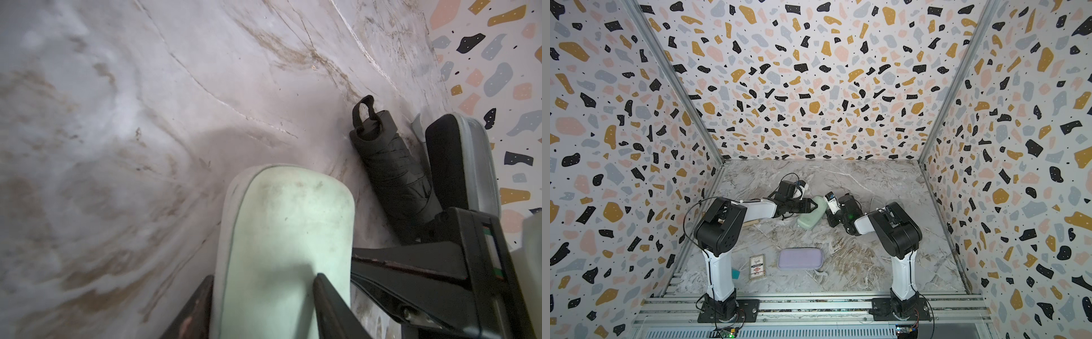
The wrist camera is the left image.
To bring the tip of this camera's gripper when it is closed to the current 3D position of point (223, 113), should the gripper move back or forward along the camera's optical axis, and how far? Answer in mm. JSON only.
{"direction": "forward", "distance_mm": 28}

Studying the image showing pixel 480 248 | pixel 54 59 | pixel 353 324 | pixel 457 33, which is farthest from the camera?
pixel 457 33

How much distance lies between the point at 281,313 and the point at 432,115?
44.9cm

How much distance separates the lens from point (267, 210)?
0.264ft

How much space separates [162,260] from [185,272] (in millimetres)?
13

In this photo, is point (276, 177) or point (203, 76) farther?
point (203, 76)

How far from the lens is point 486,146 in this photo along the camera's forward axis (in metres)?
0.31

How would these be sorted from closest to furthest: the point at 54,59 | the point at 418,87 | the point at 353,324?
the point at 353,324 → the point at 54,59 → the point at 418,87

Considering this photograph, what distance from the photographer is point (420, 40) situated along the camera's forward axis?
0.40m

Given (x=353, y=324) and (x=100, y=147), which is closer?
(x=353, y=324)

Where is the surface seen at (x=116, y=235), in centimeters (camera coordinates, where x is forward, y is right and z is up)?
(8.5, -6.8, -2.5)

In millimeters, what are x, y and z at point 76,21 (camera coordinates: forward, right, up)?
(90, -91, 69)

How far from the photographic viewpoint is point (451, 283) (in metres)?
0.11

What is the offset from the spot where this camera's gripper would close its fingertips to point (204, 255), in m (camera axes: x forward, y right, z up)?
(0.008, -0.034, 0.010)

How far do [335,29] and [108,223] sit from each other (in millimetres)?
268

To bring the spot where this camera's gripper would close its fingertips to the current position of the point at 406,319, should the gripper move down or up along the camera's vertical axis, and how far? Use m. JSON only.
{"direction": "down", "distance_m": 0.043}

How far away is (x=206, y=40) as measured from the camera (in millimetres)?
125

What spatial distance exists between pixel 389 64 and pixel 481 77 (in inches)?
13.40

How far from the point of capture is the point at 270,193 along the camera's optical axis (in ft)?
0.27

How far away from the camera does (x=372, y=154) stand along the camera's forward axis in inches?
7.27

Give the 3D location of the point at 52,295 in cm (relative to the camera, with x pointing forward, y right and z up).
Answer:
(7.2, -8.2, -4.2)

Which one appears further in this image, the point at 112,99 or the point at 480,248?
the point at 480,248

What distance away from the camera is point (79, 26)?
90 mm

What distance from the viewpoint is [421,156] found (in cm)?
29.7

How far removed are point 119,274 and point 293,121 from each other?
0.462 ft

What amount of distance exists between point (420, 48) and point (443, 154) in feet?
0.89

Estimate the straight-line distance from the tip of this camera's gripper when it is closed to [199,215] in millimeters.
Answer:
50
